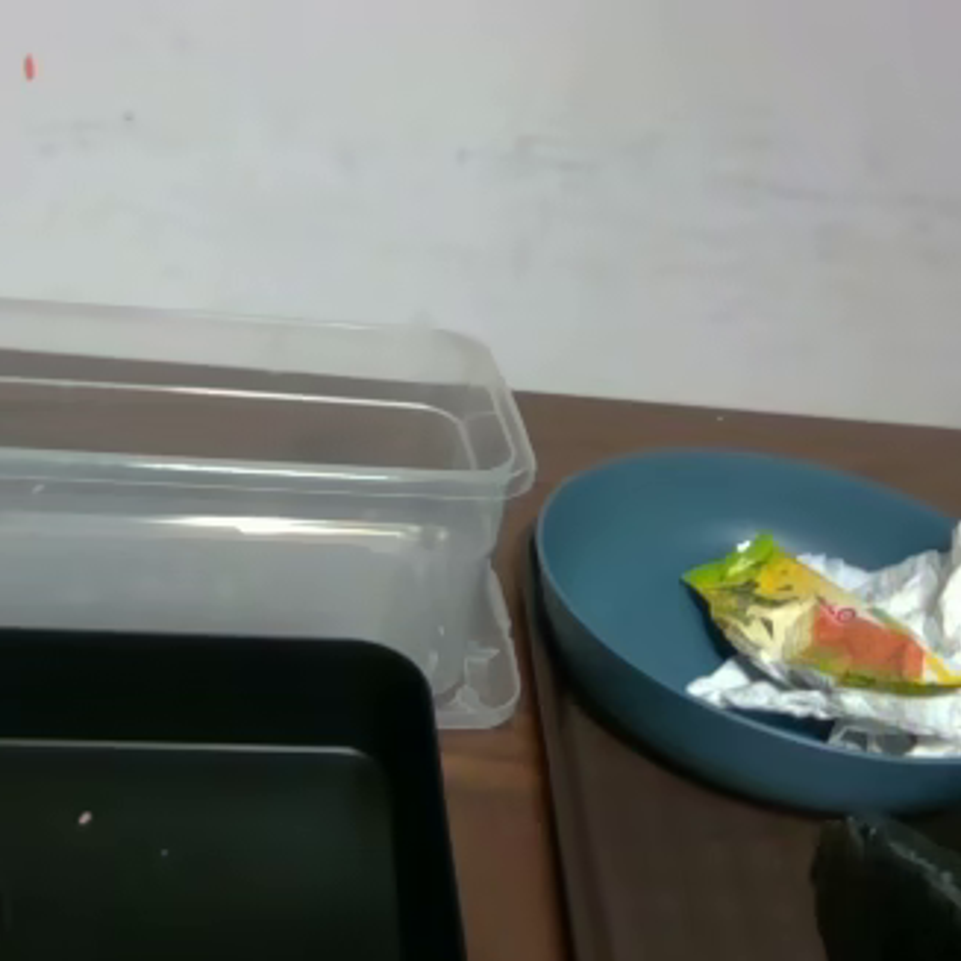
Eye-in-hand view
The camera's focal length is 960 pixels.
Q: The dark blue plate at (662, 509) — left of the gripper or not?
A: nope
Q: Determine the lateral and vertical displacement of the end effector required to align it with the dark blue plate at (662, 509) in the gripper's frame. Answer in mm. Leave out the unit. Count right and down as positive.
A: 118, 111
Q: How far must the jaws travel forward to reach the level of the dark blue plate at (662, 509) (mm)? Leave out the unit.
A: 326
